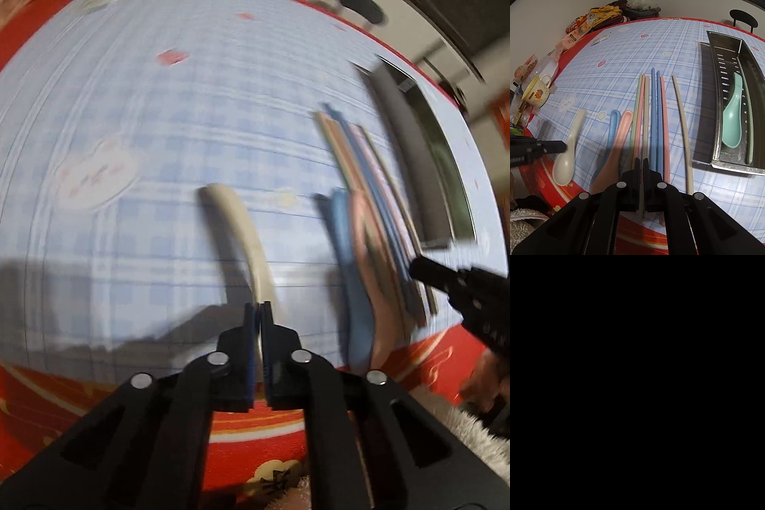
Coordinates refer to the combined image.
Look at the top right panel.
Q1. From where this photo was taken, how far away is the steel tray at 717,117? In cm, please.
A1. 10.3 cm

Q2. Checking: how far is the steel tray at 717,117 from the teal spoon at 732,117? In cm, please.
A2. 4.7 cm

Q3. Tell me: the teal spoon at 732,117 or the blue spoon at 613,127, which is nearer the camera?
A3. the teal spoon

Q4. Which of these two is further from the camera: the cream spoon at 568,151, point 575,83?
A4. point 575,83

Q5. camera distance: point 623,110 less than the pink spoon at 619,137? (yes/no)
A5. no

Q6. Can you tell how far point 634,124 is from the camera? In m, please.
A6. 0.173 m

